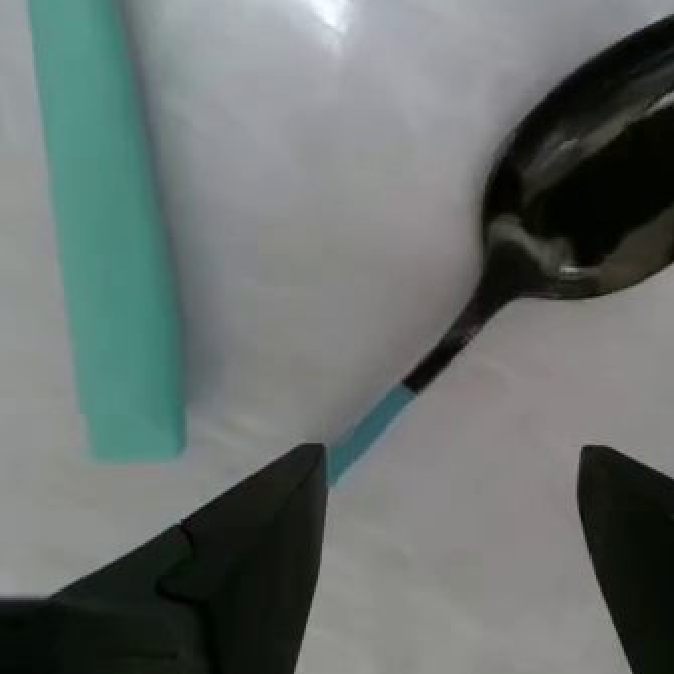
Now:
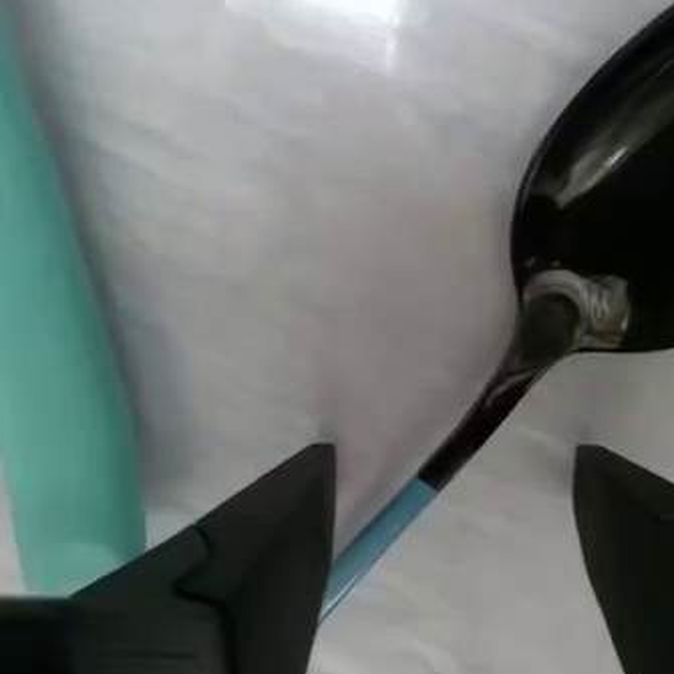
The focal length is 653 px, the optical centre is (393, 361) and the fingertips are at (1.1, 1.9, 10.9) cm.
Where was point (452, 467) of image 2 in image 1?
[429, 378]
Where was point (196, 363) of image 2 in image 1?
[228, 279]
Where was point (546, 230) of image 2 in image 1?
[511, 198]
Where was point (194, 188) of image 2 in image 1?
[234, 145]
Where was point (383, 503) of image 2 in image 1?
[373, 405]
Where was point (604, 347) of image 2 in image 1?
[544, 291]
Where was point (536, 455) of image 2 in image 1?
[489, 376]
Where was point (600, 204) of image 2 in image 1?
[552, 180]
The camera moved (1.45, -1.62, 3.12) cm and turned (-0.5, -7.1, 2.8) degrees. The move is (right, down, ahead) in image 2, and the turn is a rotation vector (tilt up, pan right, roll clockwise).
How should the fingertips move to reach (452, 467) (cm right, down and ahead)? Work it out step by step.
Same point in image 1: (429, 378)
Lens distortion: small
With the camera's turn undone = (429, 378) rotated by (0.5, 7.1, -2.8) degrees = (512, 369)
Parallax in y = 369 - 467 = -98 px
Pixels from centre = 369 - 361 = 8 px
Depth = (focal length * move down - pixels from centre * move ahead) / parallax = (653 * (-1.62) - 8 * 3.12) / (-98) = (-1057.86 - 24.96) / (-98) = -1082.82 / (-98) = 11.0 cm
Right of the camera = (x - centre x) * depth / focal length = (452 - 393) * 11.0 / 653 = 1.0 cm
Down from the camera = (y - centre y) * depth / focal length = (467 - 361) * 11.0 / 653 = 1.8 cm
From the fingertips = (right, down, depth) - fingertips = (1.0, 1.8, 11.0) - (1.1, 1.9, 10.9) = (-0.1, -0.1, 0.1) cm
Between the fingers? yes
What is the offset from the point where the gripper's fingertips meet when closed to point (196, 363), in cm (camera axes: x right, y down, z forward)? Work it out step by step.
Same point in image 1: (228, 279)
Lens distortion: small
With the camera's turn undone = (228, 279) rotated by (0.5, 7.1, -2.8) degrees = (308, 281)
Parallax in x = 308 - 196 = 112 px
Pixels from centre = 308 - 393 = -85 px
Depth = (focal length * move right - pixels from centre * move ahead) / parallax = (653 * 1.45 - (-85) * 3.12) / 112 = (946.85 - (-265.2)) / 112 = 1212.05 / 112 = 10.8 cm
Right of the camera = (x - centre x) * depth / focal length = (196 - 393) * 10.8 / 653 = -3.3 cm
Down from the camera = (y - centre y) * depth / focal length = (363 - 361) * 10.8 / 653 = 0.0 cm
From the fingertips = (right, down, depth) - fingertips = (-3.3, 0.0, 10.8) - (1.1, 1.9, 10.9) = (-4.4, -1.9, -0.1) cm
Between the fingers? maybe
